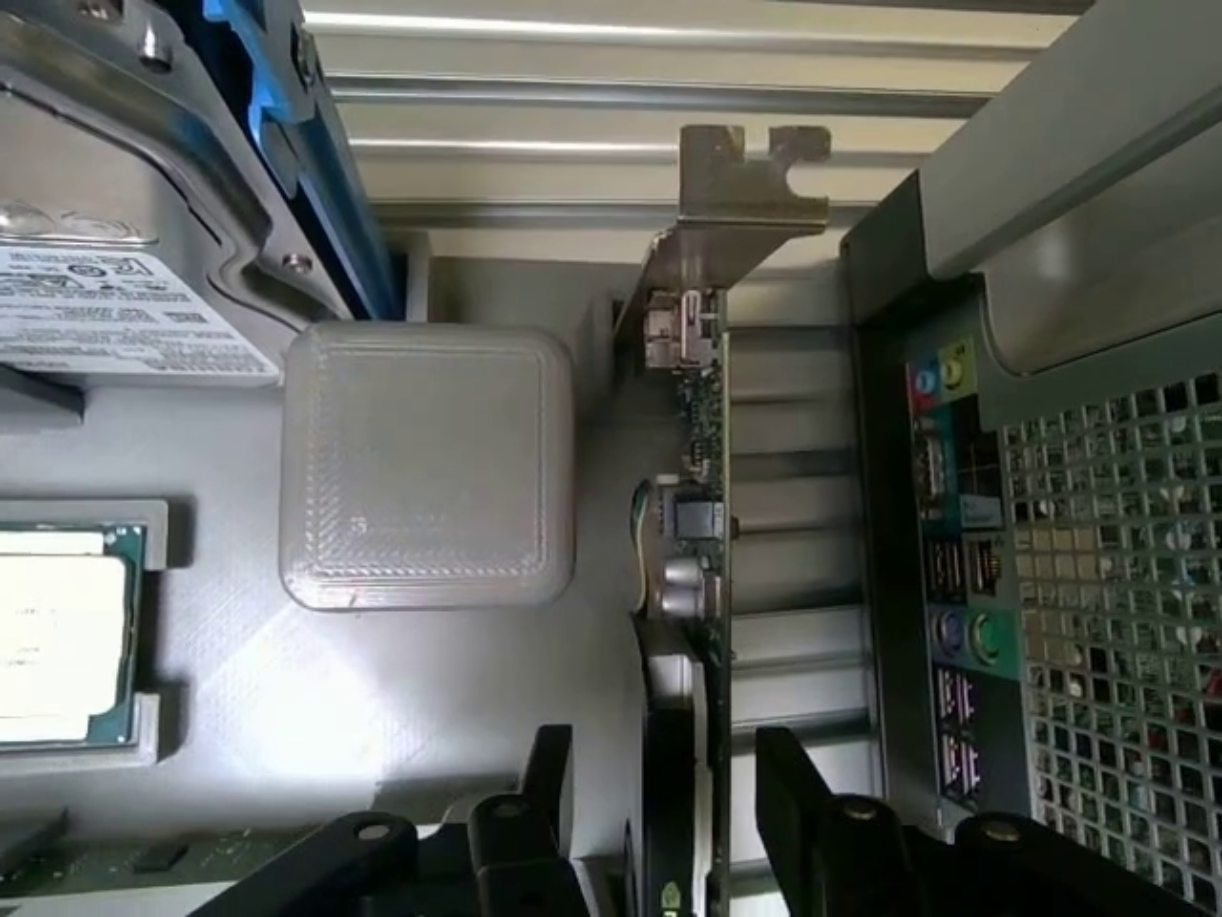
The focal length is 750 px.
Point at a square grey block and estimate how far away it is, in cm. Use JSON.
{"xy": [432, 470], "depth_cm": 7.1}
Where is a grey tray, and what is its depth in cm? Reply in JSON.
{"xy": [287, 747], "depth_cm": 19.6}
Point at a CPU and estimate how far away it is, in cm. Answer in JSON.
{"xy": [58, 629], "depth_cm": 17.8}
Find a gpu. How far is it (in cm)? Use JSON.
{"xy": [713, 497], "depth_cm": 13.8}
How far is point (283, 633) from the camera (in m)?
0.198
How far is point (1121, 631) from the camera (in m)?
0.147
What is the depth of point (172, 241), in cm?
10.6
